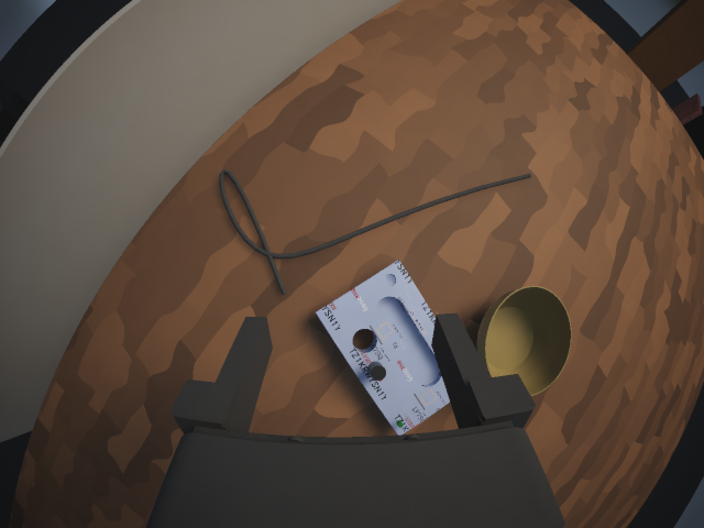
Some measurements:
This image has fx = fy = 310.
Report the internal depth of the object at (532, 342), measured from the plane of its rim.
roughly 5 cm
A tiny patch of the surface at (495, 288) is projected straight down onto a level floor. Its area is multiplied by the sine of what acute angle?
roughly 90°
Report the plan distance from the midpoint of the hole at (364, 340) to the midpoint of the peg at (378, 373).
roughly 3 cm
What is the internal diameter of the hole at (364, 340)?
roughly 2 cm
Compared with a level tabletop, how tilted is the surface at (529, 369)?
roughly 53°
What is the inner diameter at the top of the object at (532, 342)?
roughly 11 cm
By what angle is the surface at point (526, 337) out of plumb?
roughly 90°
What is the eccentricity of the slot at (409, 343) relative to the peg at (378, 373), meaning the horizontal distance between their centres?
roughly 4 cm
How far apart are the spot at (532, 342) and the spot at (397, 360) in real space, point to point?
roughly 17 cm
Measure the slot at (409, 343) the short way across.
roughly 3 cm
